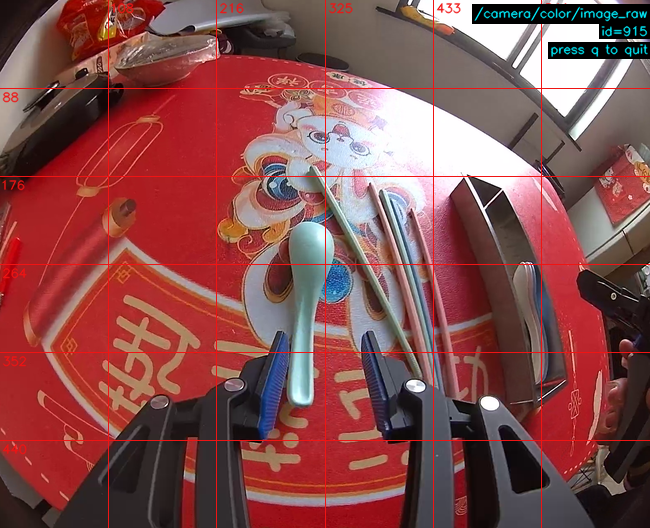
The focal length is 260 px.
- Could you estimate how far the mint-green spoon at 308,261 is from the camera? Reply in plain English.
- The depth of the mint-green spoon at 308,261 is 0.185m.
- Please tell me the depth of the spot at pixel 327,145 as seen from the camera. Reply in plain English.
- Along the camera's viewing axis, the spot at pixel 327,145 is 0.287m out.
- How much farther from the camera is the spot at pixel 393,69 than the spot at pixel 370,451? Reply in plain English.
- Subtracting the depth of the spot at pixel 370,451 from that of the spot at pixel 393,69 gives 0.787m.
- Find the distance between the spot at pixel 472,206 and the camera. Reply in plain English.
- The camera is separated from the spot at pixel 472,206 by 0.262m.
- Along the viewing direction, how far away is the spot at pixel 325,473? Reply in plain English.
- The distance from the camera to the spot at pixel 325,473 is 0.130m.
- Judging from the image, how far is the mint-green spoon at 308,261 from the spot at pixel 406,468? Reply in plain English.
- The real-world distance between the mint-green spoon at 308,261 and the spot at pixel 406,468 is approximately 0.178m.
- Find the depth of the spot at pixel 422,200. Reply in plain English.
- The scene depth at the spot at pixel 422,200 is 0.282m.
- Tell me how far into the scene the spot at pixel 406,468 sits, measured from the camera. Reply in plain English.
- From the viewpoint of this photo, the spot at pixel 406,468 is 0.140m away.
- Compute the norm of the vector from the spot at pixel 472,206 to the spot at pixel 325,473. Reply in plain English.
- A straight line from the spot at pixel 472,206 to the spot at pixel 325,473 would be 0.303m long.
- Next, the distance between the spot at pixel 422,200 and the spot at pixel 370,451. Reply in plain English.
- The estimated distance from the spot at pixel 370,451 to the spot at pixel 422,200 is 0.265m.
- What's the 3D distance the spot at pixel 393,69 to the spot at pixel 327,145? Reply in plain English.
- The segment joining the spot at pixel 393,69 and the spot at pixel 327,145 has a length of 1.071m.
